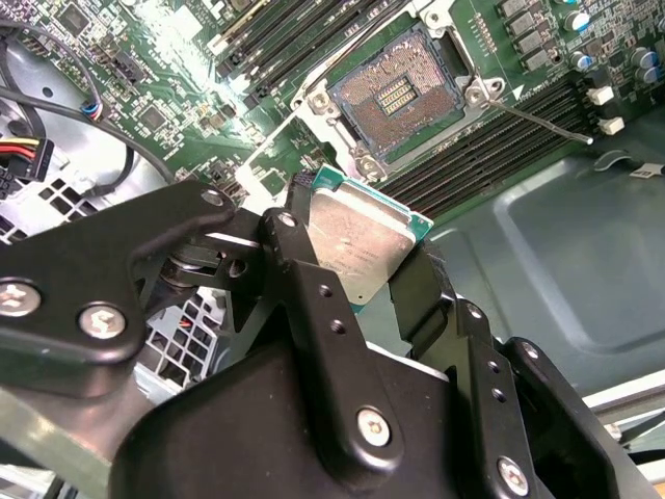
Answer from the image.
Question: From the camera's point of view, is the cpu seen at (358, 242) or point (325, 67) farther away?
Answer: point (325, 67)

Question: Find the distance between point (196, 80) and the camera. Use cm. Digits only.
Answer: 23

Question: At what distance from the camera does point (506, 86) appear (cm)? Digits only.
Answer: 22

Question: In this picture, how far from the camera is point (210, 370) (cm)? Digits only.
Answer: 30

